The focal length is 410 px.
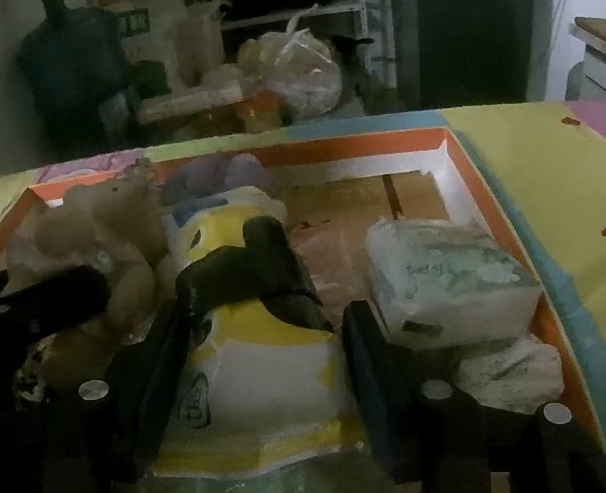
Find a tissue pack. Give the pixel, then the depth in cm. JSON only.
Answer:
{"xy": [450, 280], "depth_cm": 13.9}

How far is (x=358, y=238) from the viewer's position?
0.221 m

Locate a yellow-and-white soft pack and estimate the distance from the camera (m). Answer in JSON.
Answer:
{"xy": [270, 367], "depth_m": 0.097}

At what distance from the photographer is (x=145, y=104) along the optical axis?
0.867 metres

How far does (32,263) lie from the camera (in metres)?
0.129

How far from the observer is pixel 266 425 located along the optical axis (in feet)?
0.306

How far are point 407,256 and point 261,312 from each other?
0.071 meters

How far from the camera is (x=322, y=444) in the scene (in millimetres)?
90

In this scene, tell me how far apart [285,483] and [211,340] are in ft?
0.132

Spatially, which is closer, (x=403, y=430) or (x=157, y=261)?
(x=403, y=430)

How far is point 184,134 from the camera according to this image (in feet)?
2.881

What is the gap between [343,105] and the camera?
38.05 inches

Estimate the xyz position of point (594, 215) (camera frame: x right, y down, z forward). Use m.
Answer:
(0.179, -0.013, 0.207)

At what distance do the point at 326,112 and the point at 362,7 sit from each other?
1.032 m

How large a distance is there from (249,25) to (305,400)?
1.785m

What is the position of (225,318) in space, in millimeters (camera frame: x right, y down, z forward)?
(-19, 19, 103)

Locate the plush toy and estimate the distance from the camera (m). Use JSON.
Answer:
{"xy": [102, 220], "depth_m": 0.155}

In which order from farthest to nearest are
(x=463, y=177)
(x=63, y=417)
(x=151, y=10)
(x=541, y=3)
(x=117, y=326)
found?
(x=541, y=3) > (x=151, y=10) > (x=463, y=177) > (x=117, y=326) > (x=63, y=417)

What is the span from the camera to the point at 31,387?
0.138m

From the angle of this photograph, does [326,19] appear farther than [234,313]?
Yes
